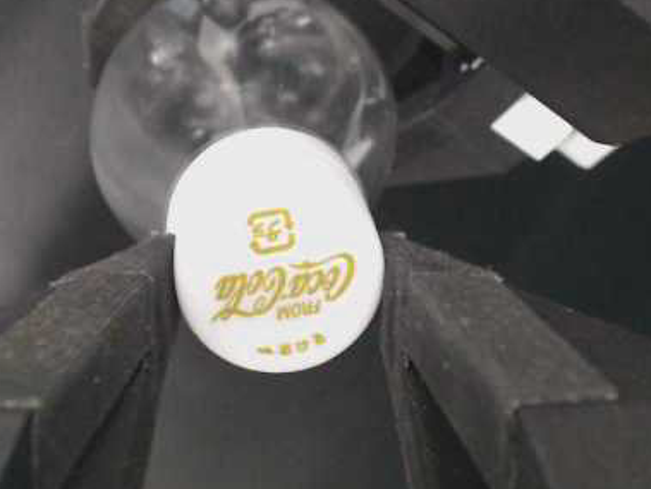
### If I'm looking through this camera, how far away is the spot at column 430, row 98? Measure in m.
Approx. 0.263 m

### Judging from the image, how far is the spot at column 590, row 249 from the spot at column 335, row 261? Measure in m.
Approx. 0.235 m

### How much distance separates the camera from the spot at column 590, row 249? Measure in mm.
Approx. 389 mm

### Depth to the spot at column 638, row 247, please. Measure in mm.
Approx. 391 mm

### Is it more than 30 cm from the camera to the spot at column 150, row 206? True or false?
False

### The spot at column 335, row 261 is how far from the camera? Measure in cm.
Approx. 17.1 cm

